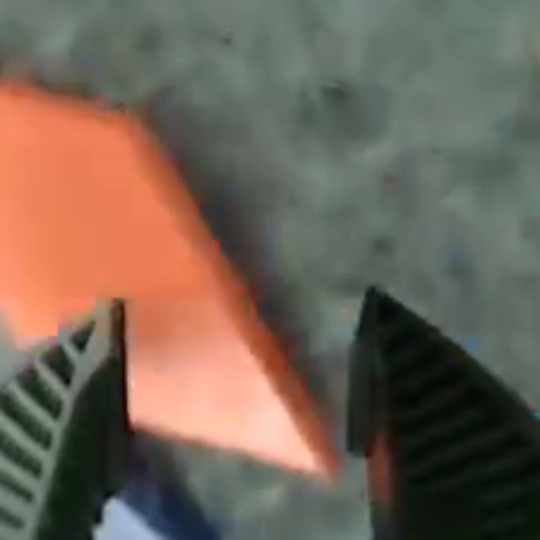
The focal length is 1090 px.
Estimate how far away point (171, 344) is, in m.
0.130
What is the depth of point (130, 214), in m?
0.125
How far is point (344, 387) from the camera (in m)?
0.137
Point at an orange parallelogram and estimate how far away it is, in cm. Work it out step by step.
Location: (85, 241)
Edge pixels: (0, 317), (188, 192)
Size in the image = sqrt((188 - 0)^2 + (317 - 192)^2) = 226 px
Physical size ≈ 2.8 cm
Depth = focal length * physical size / size in the image = 1090 * 2.8 / 226 = 13.5 cm
